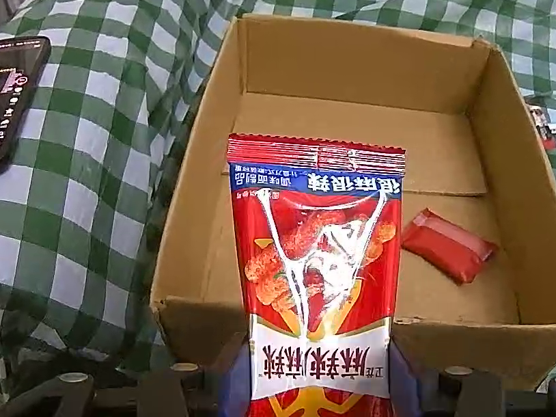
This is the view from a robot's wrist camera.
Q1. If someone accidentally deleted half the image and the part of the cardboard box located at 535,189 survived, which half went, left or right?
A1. Left.

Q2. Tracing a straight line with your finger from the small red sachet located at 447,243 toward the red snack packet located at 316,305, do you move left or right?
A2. Left.

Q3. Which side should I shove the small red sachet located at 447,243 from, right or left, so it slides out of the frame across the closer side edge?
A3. Left.

